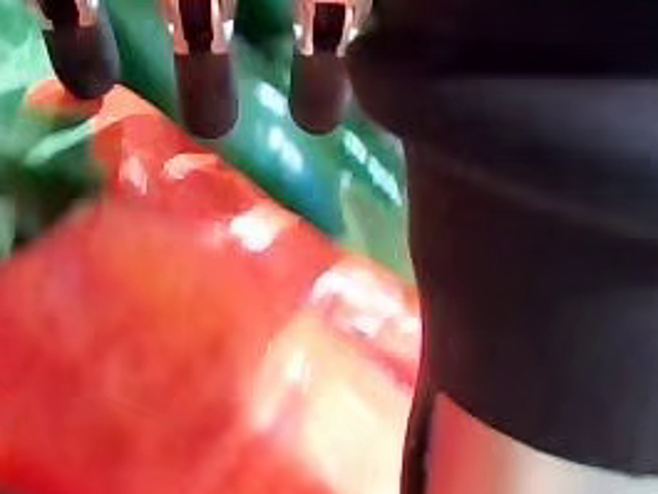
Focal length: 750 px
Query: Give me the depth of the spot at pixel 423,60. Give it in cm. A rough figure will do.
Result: Approximately 5 centimeters
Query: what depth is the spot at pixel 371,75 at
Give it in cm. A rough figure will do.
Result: Approximately 6 centimeters
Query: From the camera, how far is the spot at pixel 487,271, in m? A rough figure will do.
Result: Approximately 0.06 meters
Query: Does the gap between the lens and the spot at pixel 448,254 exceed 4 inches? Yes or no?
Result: No
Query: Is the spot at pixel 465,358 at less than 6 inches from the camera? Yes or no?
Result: Yes
